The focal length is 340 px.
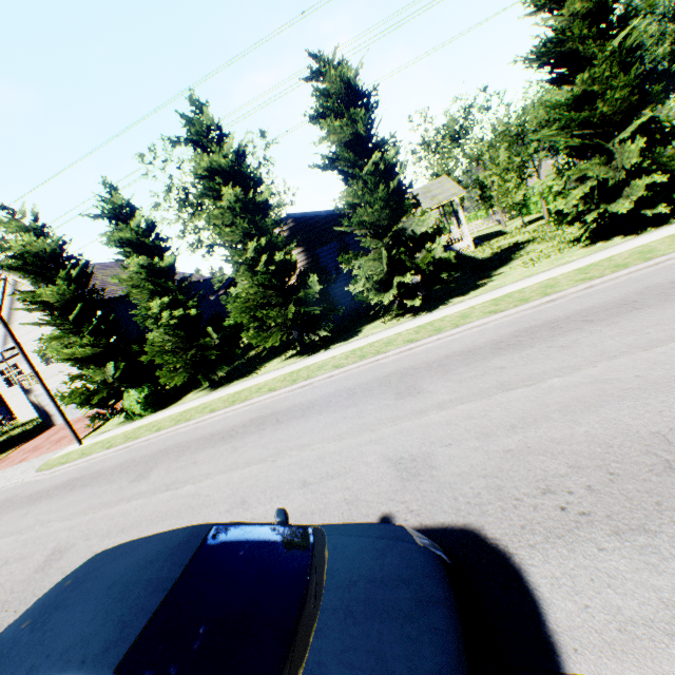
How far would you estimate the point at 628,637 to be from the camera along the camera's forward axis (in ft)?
8.11

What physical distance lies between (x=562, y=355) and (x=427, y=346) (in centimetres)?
410

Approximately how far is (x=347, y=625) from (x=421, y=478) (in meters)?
2.94

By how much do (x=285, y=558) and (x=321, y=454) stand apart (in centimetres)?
392

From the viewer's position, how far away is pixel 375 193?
43.4 feet

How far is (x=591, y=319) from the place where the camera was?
757cm

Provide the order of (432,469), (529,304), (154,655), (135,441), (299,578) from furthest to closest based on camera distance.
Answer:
(135,441)
(529,304)
(432,469)
(299,578)
(154,655)

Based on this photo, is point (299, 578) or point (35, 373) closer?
point (299, 578)

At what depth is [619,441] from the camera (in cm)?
413

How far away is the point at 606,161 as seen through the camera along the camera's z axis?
12180 mm

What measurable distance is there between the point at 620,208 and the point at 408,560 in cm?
1425

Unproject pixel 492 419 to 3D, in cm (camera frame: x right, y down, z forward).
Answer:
(256, 135, 559)

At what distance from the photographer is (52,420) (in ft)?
87.2

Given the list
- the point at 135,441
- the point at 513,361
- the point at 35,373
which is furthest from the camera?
the point at 35,373

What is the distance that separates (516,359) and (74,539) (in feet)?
35.0

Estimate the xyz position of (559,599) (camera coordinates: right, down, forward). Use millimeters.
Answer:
(1881, 2220, 2859)

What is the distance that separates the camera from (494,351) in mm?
8023

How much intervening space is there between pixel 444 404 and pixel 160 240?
16512 millimetres

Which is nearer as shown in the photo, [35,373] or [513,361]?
[513,361]

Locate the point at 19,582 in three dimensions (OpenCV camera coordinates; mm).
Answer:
(-6466, 4987, 6863)

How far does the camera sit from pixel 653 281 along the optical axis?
26.7 feet

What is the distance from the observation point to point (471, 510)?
406cm

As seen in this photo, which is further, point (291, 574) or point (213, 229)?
point (213, 229)
